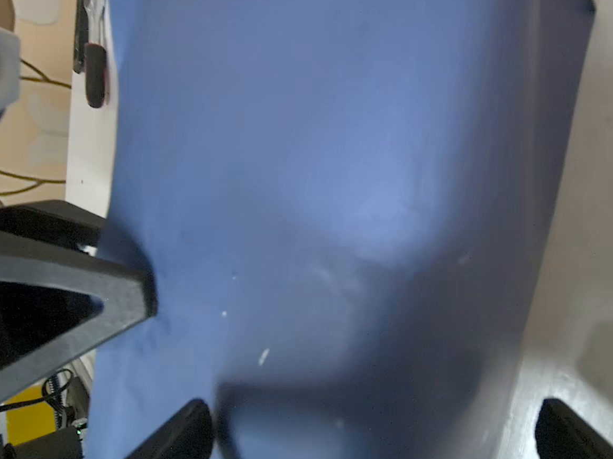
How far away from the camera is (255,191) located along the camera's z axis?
0.274 ft

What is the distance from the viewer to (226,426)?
4.04 inches

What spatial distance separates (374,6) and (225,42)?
4.3 centimetres

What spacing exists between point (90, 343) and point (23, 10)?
630 mm

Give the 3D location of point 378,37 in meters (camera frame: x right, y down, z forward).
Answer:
(0.013, -0.032, 0.060)

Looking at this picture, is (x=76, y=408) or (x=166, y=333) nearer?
(x=166, y=333)

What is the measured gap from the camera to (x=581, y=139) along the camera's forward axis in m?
0.09

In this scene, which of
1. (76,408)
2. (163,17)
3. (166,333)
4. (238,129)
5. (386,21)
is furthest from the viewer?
(76,408)

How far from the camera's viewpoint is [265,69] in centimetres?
7.9

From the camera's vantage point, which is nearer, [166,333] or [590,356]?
[590,356]

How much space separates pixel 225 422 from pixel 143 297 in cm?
5.2

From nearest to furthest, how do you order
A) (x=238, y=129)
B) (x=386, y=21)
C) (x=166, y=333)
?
(x=386, y=21)
(x=238, y=129)
(x=166, y=333)

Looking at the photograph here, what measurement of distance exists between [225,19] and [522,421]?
143 mm

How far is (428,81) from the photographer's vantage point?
57mm

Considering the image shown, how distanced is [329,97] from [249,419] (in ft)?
0.26

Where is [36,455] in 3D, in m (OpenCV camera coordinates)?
(-0.267, 0.215, 0.431)

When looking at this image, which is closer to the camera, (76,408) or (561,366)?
(561,366)

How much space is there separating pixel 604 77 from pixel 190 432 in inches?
5.45

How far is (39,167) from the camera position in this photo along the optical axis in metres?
0.64

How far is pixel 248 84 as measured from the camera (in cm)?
8.4

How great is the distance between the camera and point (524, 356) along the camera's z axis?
0.11 metres

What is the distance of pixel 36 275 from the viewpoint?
0.14m

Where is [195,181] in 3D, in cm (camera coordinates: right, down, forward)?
(-2.9, -1.2, 10.3)
